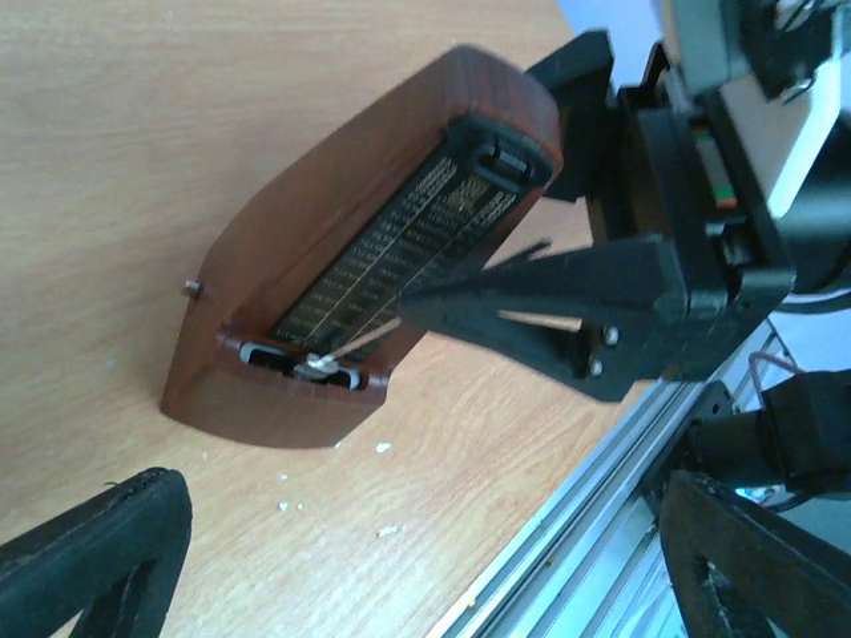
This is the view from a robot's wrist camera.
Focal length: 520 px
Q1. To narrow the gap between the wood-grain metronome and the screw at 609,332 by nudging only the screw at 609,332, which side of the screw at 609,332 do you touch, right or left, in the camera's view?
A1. right

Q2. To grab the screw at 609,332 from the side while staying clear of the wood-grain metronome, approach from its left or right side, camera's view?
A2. right

